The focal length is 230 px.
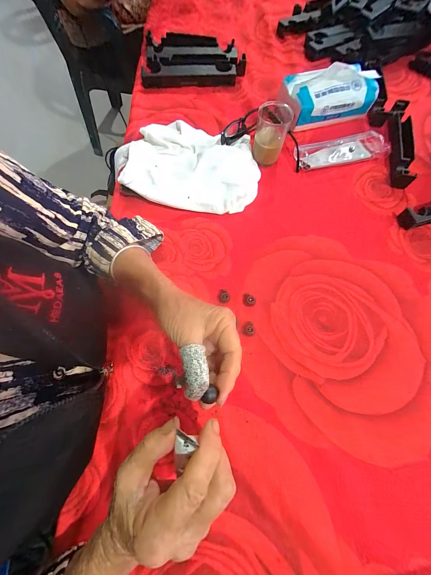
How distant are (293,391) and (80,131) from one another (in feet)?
5.208

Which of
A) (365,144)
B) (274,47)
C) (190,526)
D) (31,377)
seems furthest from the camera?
(274,47)

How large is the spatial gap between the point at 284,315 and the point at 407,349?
0.165 m

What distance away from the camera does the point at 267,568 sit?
0.228 metres

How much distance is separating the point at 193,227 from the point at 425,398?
388 mm

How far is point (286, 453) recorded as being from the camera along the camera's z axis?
0.263m

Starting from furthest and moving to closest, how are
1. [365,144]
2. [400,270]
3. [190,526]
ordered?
[365,144] > [400,270] > [190,526]

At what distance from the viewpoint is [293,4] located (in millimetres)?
551

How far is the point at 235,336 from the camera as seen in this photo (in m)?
0.216

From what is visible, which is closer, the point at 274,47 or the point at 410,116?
the point at 410,116

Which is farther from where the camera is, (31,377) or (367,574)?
(367,574)

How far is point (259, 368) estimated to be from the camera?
0.298 metres

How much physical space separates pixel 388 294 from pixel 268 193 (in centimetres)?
24.3

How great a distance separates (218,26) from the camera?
56.1cm

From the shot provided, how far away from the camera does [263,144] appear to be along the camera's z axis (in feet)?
1.227

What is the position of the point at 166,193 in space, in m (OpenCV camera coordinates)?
(-0.080, -0.153, 0.366)

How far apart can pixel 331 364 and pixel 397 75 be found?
650mm

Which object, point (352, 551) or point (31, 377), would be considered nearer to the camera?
point (31, 377)

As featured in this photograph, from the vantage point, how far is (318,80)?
386 mm

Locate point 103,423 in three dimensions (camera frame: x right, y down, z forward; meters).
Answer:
(-0.131, 0.159, 0.264)

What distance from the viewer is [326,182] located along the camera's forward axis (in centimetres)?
39.5

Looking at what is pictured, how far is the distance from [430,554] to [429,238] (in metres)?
0.395

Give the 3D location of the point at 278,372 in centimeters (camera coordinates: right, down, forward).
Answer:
(8.3, 11.1, 29.6)
